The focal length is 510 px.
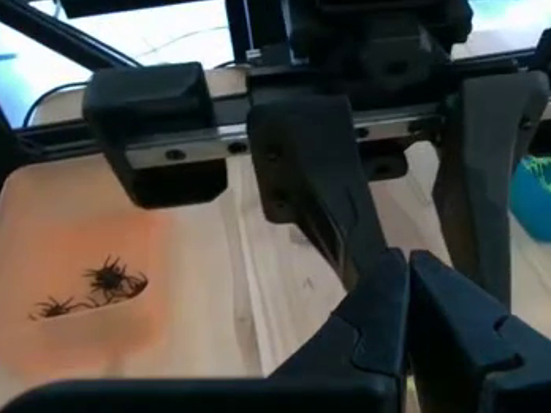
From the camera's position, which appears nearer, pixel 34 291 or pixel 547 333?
pixel 547 333

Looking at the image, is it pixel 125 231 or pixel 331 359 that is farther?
pixel 125 231

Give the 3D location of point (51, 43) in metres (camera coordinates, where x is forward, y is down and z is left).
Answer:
(0.531, -0.159, 0.213)

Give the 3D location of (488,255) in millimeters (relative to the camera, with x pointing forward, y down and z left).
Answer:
(134, 14, -58)

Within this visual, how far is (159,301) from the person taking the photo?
42.1 cm

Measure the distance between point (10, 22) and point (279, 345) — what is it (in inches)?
15.40

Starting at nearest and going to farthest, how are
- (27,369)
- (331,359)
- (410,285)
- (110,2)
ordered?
1. (331,359)
2. (410,285)
3. (27,369)
4. (110,2)

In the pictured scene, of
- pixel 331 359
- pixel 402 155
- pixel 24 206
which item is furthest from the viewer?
pixel 24 206

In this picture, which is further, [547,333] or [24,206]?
[24,206]

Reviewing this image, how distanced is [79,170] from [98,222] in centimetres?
5.4

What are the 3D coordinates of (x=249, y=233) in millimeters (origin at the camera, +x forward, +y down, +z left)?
(504, 25, 22)

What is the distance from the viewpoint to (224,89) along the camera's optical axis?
706 mm

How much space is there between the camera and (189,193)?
196 mm

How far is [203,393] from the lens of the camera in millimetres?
36

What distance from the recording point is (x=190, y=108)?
15.8 cm

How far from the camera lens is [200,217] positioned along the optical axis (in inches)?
20.88

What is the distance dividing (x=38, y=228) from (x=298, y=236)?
9.36 inches

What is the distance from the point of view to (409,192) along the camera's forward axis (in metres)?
0.518

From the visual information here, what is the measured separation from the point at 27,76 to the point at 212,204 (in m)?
2.612

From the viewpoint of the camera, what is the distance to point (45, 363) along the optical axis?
41.3 centimetres

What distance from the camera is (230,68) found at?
74.6cm

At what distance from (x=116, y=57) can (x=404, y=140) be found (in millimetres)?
456

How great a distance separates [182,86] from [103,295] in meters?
0.349
